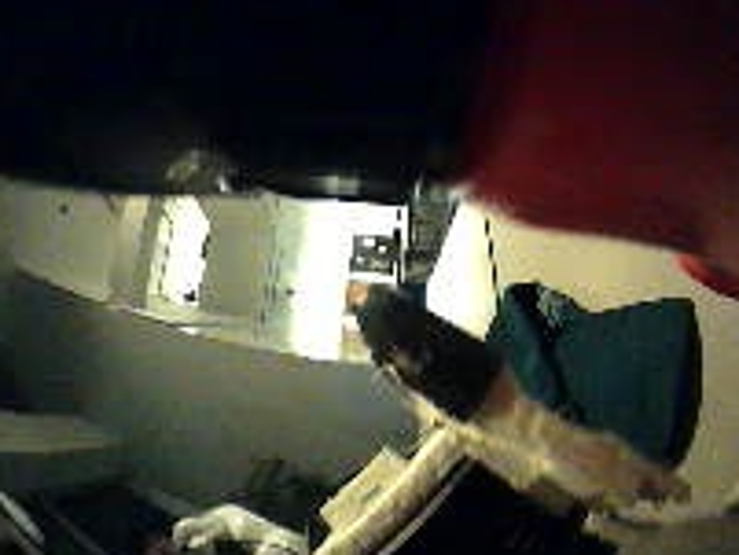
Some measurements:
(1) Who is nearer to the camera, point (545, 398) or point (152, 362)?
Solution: Depth-wise, of point (545, 398) and point (152, 362), the nearer is point (545, 398).
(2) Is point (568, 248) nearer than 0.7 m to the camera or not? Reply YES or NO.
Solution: YES
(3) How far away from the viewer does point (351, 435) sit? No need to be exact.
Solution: Looking through the camera, point (351, 435) is about 2.1 m away.
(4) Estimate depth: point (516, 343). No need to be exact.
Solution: Point (516, 343) sits 0.3 m from the camera.
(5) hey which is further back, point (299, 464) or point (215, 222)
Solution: Between point (299, 464) and point (215, 222), the one lying at greater depth is point (215, 222).
